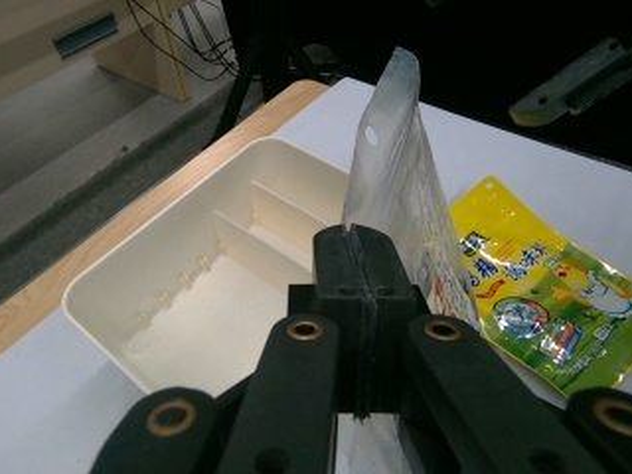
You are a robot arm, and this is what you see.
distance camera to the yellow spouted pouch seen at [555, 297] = 37 centimetres.
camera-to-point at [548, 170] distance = 49 centimetres.
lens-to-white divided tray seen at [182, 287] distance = 39 centimetres.
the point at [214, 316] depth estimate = 38 centimetres.
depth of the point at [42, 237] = 126 centimetres.
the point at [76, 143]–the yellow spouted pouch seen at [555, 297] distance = 164 centimetres.
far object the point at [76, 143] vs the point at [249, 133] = The point at [76, 143].
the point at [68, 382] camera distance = 35 centimetres.
